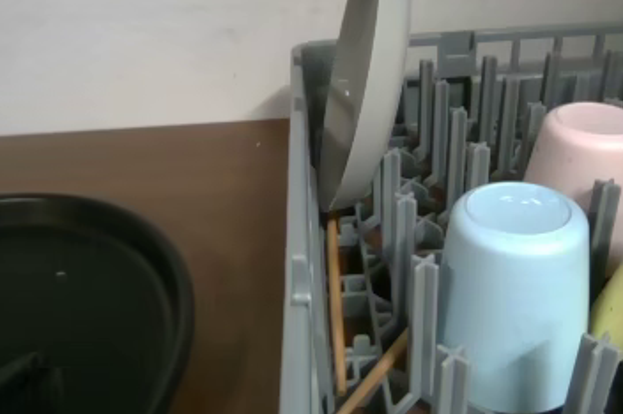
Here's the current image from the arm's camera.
Input: how far ahead along the gripper direction is the light-blue cup at (x=515, y=253)
Answer in centimeters. Return JSON.
Output: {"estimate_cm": 12.3}
Input: What forward distance along the approach axis separates the fingertips from the pink cup at (x=593, y=138)? Answer in centimeters. Return JSON.
Output: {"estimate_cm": 21.8}
Input: What side-to-side motion aligns the claw with the light-blue cup at (x=515, y=253)? Answer in centimeters. Return JSON. Positive means right.
Output: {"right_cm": 7.2}
